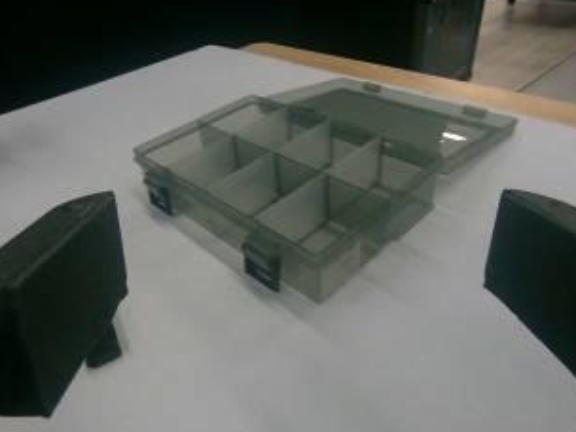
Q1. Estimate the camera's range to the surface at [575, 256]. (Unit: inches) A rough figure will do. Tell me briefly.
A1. Roughly 3 in.

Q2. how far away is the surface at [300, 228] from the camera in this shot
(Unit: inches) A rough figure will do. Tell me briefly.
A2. 11 in, roughly.

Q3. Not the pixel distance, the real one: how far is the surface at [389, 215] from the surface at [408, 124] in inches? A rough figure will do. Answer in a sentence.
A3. They're about 7 in apart.

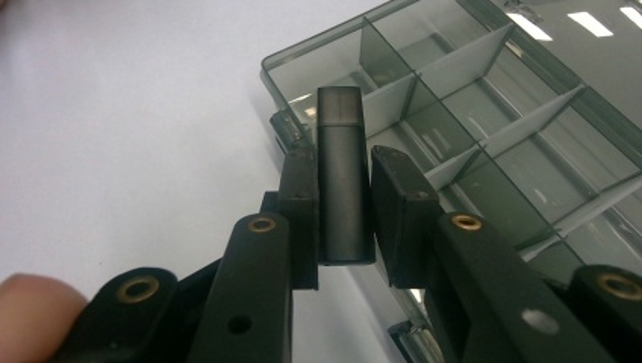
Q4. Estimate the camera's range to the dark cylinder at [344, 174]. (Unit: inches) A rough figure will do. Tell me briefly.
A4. Roughly 4 in.

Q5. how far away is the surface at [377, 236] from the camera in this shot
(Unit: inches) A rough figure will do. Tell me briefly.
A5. 4 in, roughly.

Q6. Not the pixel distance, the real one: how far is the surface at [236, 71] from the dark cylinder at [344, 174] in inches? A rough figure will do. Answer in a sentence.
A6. They're about 6 in apart.

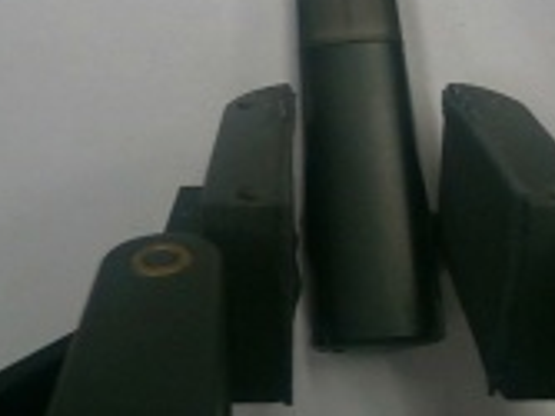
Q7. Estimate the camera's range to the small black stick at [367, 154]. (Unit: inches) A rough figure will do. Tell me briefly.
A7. Roughly 4 in.

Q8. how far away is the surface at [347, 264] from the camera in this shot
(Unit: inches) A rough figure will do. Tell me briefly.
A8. 4 in, roughly.

